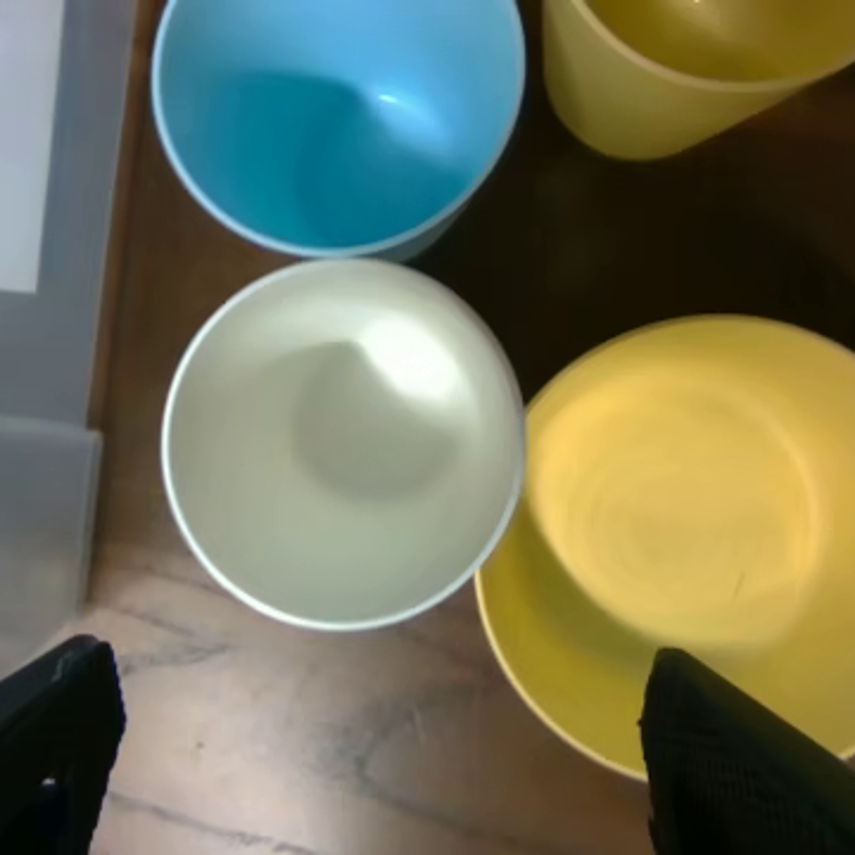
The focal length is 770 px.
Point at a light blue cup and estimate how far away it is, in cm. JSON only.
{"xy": [338, 103], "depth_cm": 23.7}
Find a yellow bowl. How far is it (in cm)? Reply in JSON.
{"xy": [744, 507], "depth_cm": 23.3}
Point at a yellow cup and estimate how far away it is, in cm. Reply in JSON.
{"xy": [644, 103], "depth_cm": 17.3}
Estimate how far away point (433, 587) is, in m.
0.166
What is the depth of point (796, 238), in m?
0.230
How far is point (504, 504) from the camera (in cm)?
16.1
